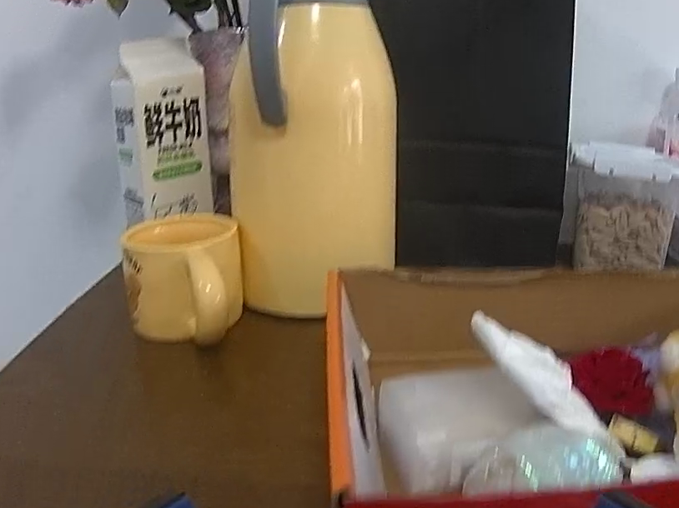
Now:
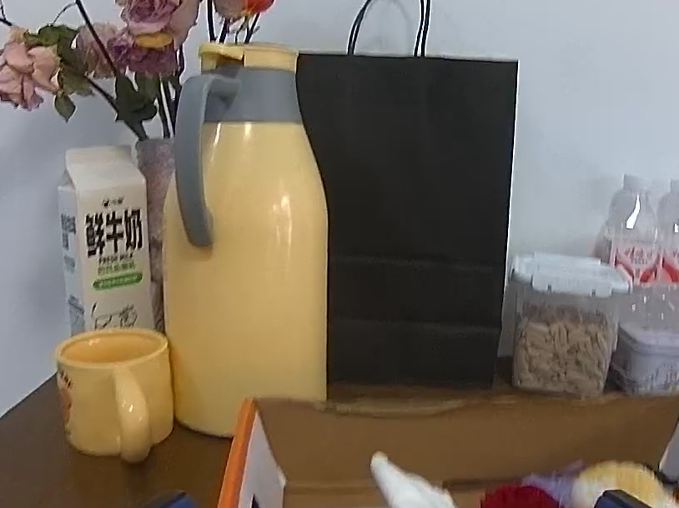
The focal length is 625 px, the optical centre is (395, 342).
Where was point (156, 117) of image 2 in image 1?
[211, 9]
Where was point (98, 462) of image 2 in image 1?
[168, 349]
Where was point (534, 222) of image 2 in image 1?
[589, 112]
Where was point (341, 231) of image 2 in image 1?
[403, 116]
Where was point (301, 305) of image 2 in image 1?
[373, 183]
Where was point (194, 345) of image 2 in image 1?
[265, 226]
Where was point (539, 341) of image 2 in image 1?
[600, 224]
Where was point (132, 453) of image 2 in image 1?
[208, 334]
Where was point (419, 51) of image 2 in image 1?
out of view
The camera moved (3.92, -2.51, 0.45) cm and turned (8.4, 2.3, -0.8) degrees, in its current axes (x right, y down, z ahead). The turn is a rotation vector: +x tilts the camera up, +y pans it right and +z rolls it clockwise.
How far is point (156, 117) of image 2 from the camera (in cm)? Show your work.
Same point in image 1: (211, 9)
Lens distortion: too large to triangulate
Estimated depth ≈ 56.0 cm
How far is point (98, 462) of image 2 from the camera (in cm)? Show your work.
Same point in image 1: (168, 349)
Lens distortion: too large to triangulate
Estimated depth ≈ 43.5 cm
